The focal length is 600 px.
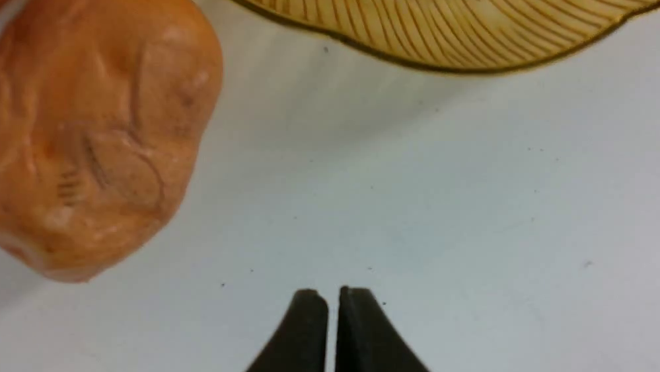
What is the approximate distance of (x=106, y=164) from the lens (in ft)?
0.498

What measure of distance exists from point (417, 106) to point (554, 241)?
8.5 centimetres

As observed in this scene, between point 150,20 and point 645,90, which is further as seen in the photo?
point 645,90

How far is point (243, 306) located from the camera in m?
0.227

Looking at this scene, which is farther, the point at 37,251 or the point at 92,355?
the point at 92,355

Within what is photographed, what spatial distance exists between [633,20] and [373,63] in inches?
4.14

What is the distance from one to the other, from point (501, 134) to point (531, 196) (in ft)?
0.098

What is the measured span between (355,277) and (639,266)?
12.7 centimetres

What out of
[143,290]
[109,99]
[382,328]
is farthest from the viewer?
[143,290]

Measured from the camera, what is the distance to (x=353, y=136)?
0.721 ft

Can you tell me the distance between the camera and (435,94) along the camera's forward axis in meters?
0.222

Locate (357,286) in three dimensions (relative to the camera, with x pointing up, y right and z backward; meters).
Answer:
(-0.040, 0.011, -0.237)

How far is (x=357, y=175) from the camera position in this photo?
22.3cm

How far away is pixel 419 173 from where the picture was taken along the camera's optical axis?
228mm

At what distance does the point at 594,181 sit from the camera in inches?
9.72

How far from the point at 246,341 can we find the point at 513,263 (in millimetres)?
113

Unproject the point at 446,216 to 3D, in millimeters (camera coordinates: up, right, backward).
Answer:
(-12, 46, -235)

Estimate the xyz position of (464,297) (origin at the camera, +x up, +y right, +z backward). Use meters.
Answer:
(-0.046, 0.055, -0.247)

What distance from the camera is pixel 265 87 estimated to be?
0.210 metres

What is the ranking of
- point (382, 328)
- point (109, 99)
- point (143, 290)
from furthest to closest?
1. point (143, 290)
2. point (109, 99)
3. point (382, 328)

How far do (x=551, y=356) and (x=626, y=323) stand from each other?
0.122 ft

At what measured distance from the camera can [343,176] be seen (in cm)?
22.2
